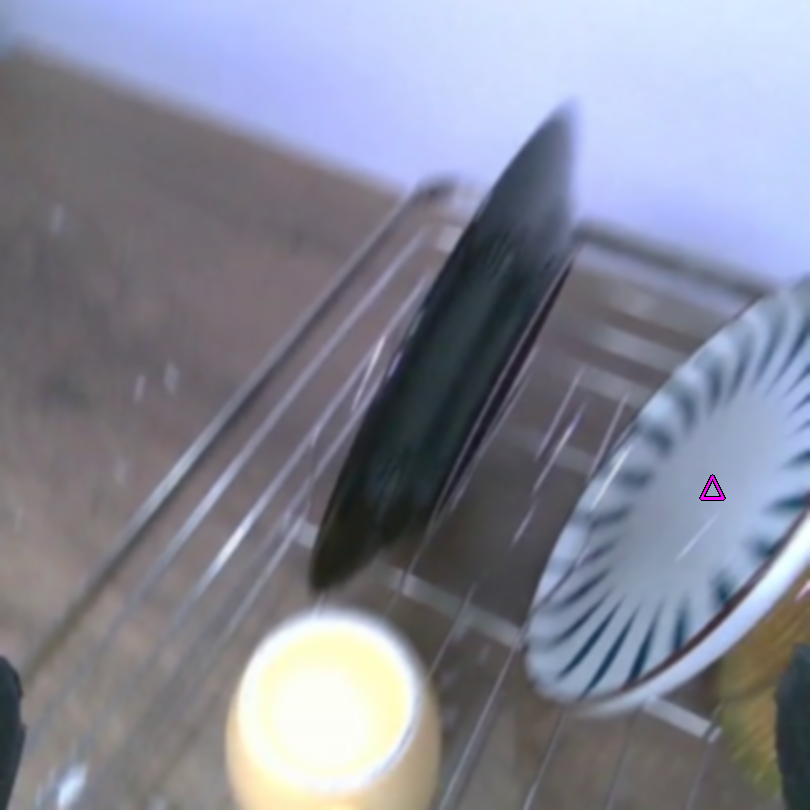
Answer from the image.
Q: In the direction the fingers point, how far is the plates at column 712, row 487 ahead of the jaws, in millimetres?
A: Roughly 214 mm.
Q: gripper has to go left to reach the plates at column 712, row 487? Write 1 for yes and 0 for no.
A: 0
